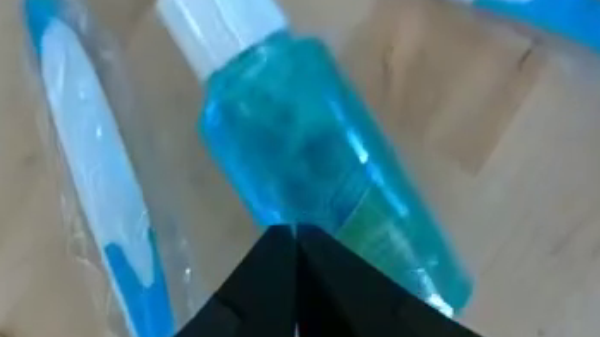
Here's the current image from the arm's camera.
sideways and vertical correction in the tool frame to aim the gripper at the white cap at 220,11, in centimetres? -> Left by 1.6 centimetres and up by 4.4 centimetres
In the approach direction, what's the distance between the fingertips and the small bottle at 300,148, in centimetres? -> About 0.9 centimetres
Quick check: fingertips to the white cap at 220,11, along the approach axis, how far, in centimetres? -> About 1.9 centimetres
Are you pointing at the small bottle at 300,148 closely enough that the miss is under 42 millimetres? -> Yes
